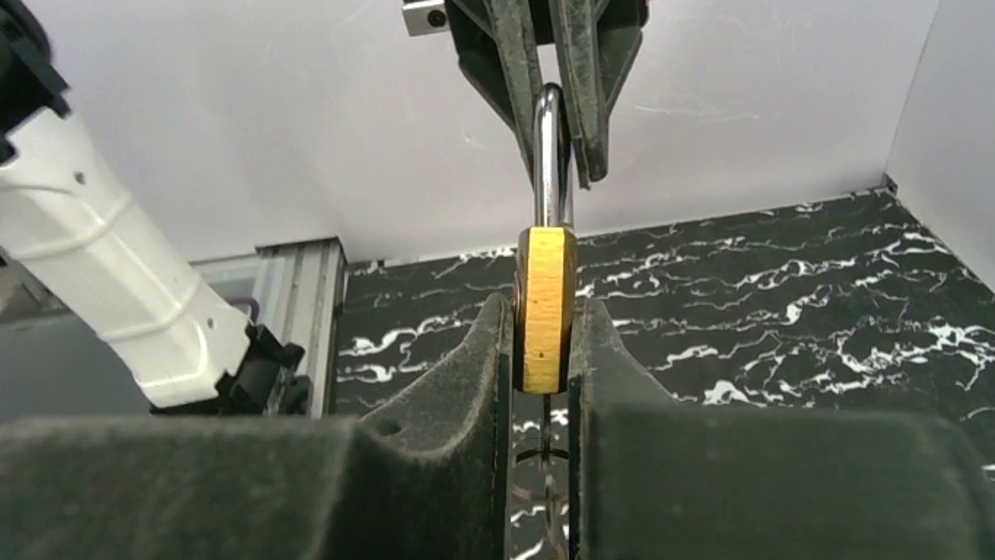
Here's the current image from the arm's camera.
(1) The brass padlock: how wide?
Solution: 1.1 cm
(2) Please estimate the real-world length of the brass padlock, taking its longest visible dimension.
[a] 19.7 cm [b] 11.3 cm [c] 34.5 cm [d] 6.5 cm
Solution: d
